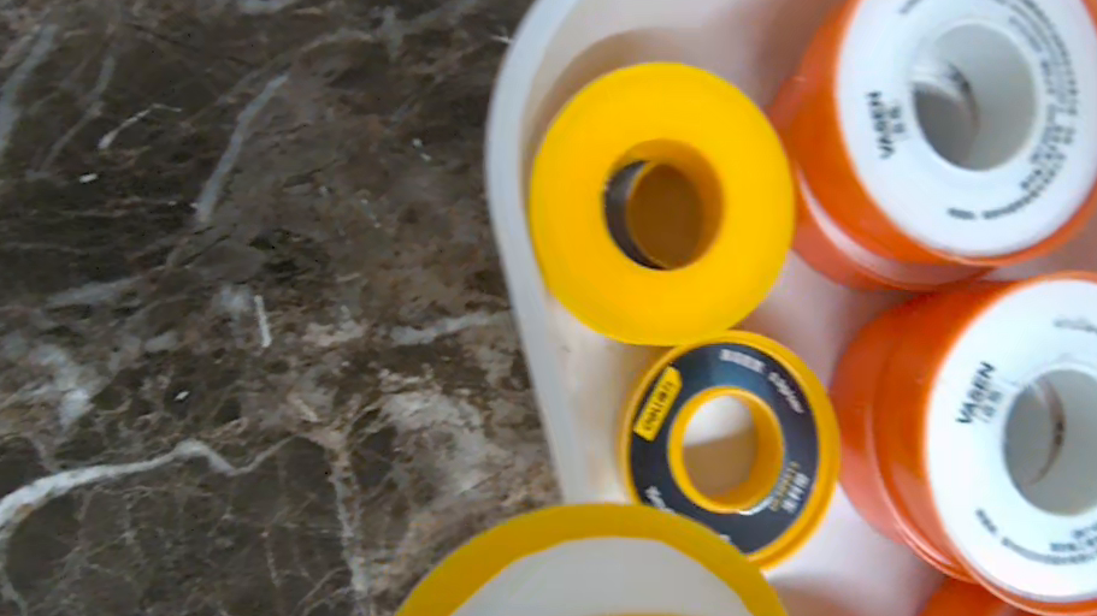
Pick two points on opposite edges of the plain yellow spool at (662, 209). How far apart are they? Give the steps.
Physical span ≈ 5.7 cm
Opposite edges: (625, 69), (696, 336)
Span in pixels = √((696 - 625)² + (336 - 69)²) = 276 px
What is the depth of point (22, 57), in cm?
20.1
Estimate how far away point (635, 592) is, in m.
0.08
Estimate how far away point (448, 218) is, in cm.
21.5
